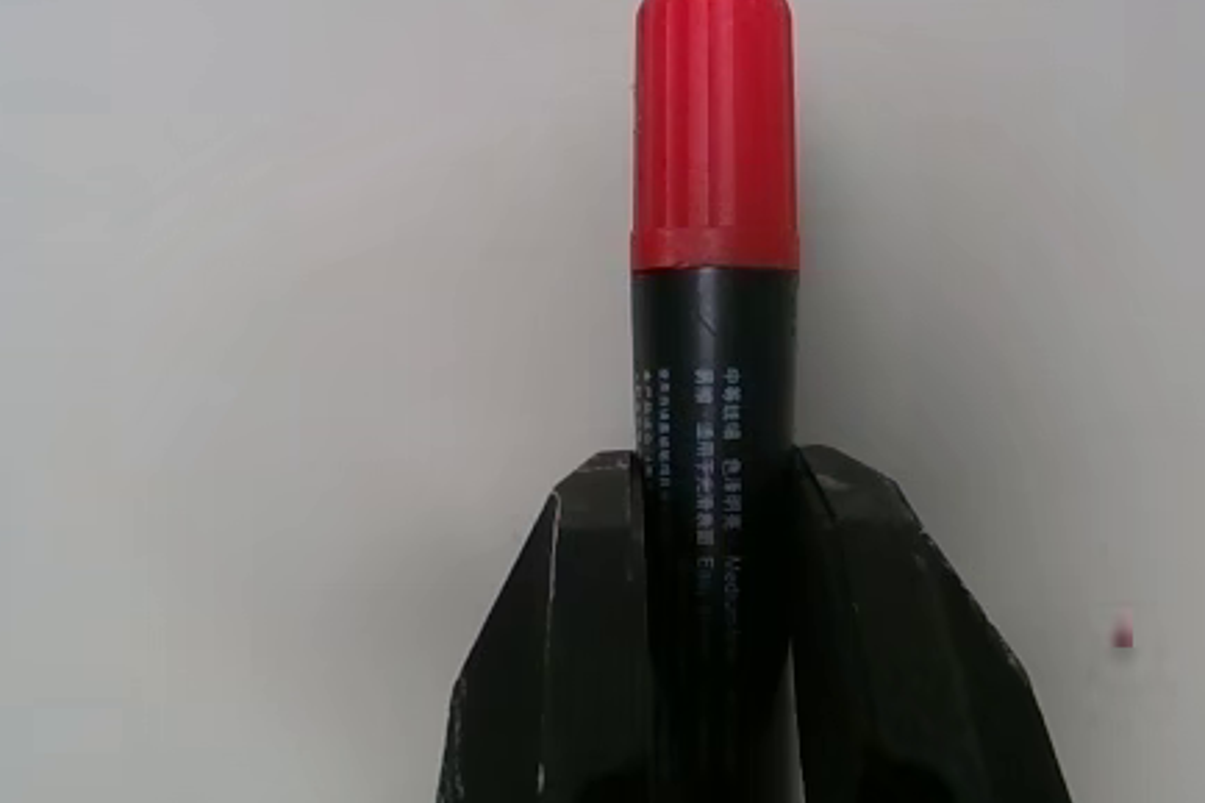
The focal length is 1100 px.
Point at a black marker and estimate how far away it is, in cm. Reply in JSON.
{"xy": [714, 123], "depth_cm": 11.3}
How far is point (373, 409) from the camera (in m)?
0.17
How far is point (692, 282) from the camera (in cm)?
11.3
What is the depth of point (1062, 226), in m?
0.19
